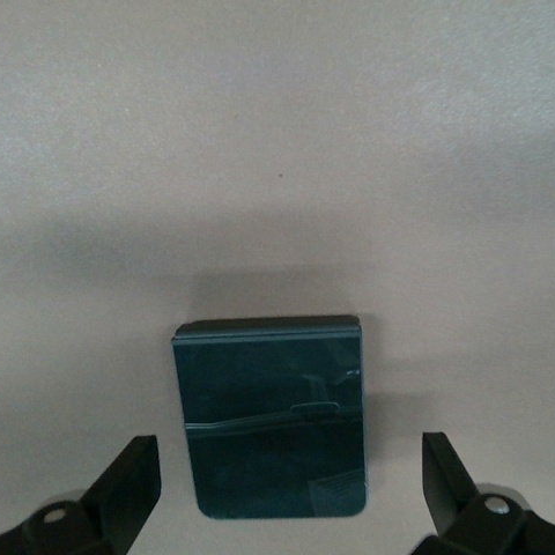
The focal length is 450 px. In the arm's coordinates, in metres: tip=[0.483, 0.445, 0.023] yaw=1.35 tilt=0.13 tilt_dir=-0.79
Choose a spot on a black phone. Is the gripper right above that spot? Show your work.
Black phone: pixel (269, 417)
Spot straight below the gripper: (293, 430)
Offset right in the picture ≈ -0.009 m
Offset up in the picture ≈ 0.006 m
Picture right, in the arm's axes = (cos(yaw), sin(yaw)) = (cos(1.35), sin(1.35)) = (0.219, 0.976)
Picture up, in the arm's axes = (-sin(yaw), cos(yaw)) = (-0.976, 0.219)
Move = offset right * picture right + offset up * picture up = -0.009 * (0.219, 0.976) + 0.006 * (-0.976, 0.219) = (-0.008, -0.007) m
New position = tip + move = (0.483, 0.445) + (-0.008, -0.007) = (0.475, 0.438) m
Length of the move = sqrt((-0.008)^2 + (-0.007)^2) = 0.011 m
Lined up (within 0.02 m)? 0.011 < 0.02, so yes
